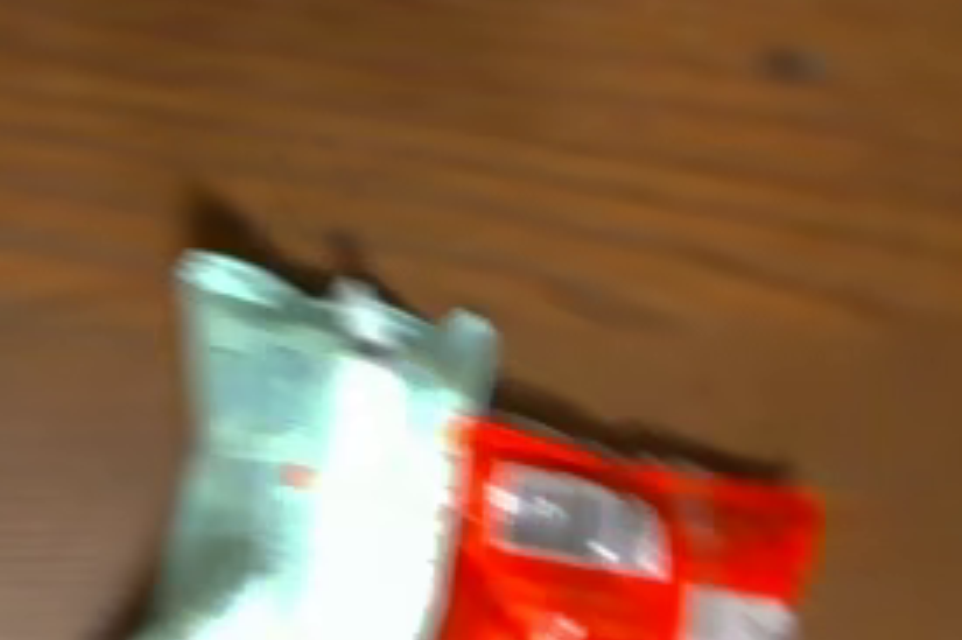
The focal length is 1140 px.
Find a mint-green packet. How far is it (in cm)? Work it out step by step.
Pixel: (334, 382)
Endpoints: (175, 511), (447, 563)
Apparent size = √((447 − 175)² + (563 − 511)²) = 277 px
Actual size ≈ 7.0 cm
Distance from the camera = focal length × actual size ÷ apparent size = 1140 × 7.0 ÷ 277 = 28.8 cm
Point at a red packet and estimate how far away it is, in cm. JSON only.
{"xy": [631, 561], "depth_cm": 28.9}
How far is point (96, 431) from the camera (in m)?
0.290
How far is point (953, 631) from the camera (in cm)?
34.7
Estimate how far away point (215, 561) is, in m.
0.276
